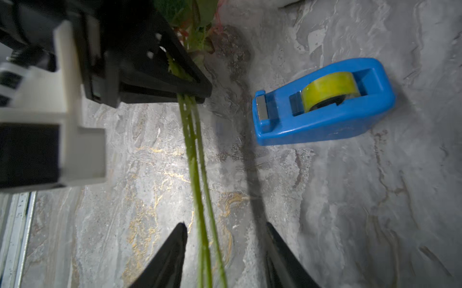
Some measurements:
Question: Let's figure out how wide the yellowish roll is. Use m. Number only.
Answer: 0.024

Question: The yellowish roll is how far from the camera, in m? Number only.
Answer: 0.130

